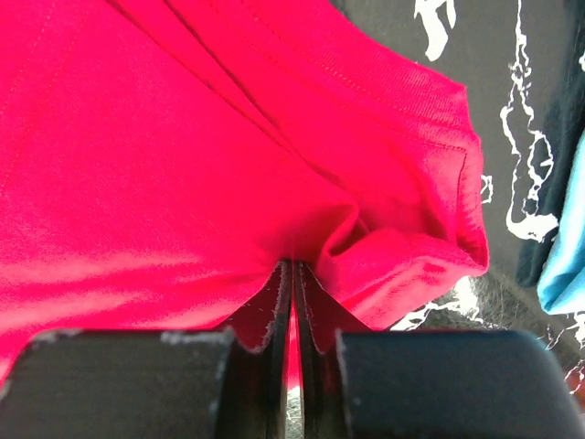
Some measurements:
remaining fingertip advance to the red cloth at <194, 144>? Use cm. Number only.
1.4
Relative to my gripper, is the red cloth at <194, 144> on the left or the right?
left
